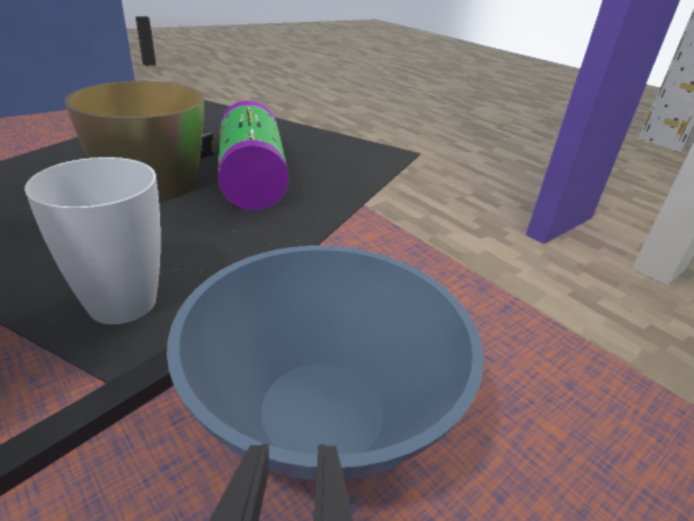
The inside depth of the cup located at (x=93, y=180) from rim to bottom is 8.5 cm.
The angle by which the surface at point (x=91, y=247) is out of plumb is 5°.
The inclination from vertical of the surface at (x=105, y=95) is 6°.
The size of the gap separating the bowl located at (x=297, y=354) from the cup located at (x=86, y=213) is 5.3 cm.
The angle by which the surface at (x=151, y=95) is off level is 84°.
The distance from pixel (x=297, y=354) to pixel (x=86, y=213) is 13.4 cm.
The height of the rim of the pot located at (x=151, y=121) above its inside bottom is 7.7 cm.
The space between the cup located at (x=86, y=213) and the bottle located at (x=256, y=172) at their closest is 10.8 cm.
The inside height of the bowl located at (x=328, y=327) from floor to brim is 5.8 cm.
